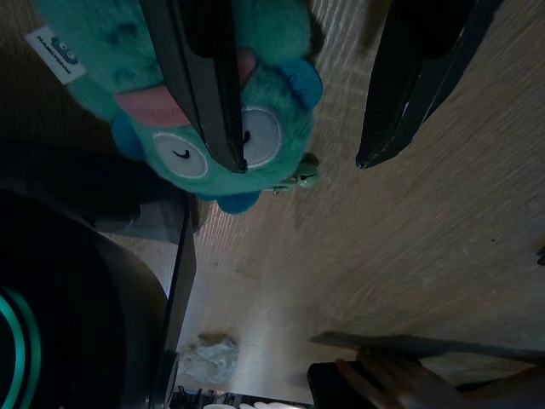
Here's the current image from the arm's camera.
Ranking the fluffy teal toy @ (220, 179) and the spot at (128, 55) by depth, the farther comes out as the fluffy teal toy @ (220, 179).
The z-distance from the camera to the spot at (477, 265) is 24.3 centimeters.
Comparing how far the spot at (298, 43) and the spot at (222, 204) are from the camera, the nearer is the spot at (298, 43).
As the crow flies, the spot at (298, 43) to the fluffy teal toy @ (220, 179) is 5.7 centimeters.
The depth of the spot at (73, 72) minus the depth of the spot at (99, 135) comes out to -4.8 centimeters.
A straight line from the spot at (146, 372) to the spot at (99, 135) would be 11.5 centimeters long.
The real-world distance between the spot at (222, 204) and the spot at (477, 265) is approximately 19.4 centimeters.
